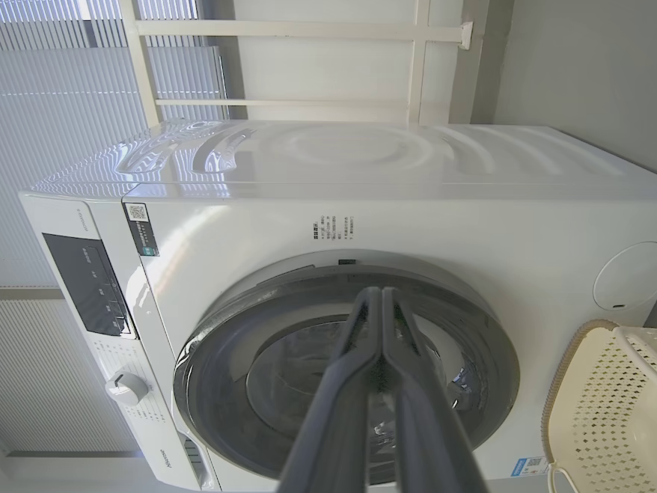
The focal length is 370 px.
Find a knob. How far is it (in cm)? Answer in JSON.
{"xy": [126, 386], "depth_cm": 49.7}
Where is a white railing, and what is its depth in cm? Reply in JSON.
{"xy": [415, 32], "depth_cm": 98.4}
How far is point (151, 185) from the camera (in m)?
0.41
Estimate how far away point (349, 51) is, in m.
1.05
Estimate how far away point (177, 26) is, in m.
0.94
